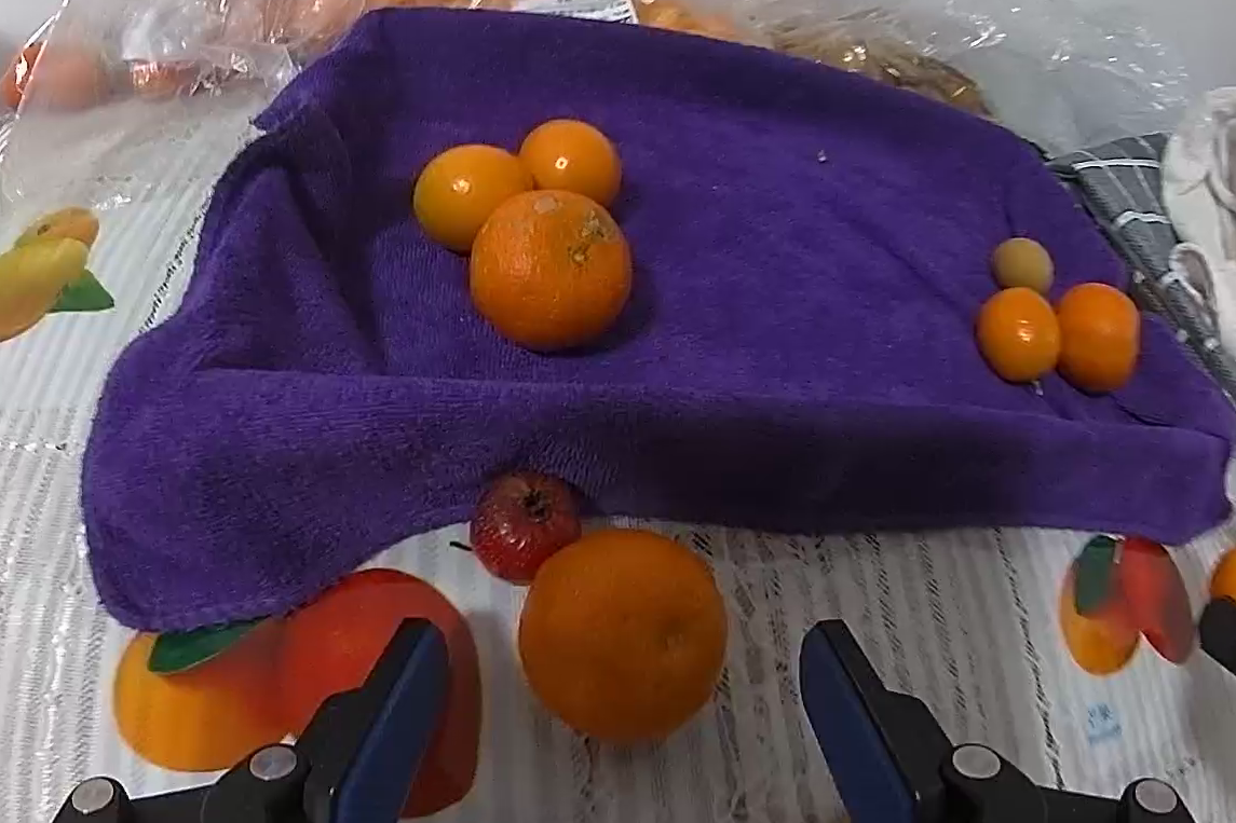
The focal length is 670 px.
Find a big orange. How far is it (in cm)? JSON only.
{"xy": [625, 629], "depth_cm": 10.6}
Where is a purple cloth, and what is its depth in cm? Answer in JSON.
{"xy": [325, 400], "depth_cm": 11.1}
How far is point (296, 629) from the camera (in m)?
0.123
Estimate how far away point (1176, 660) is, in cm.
16.2
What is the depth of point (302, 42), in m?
0.211
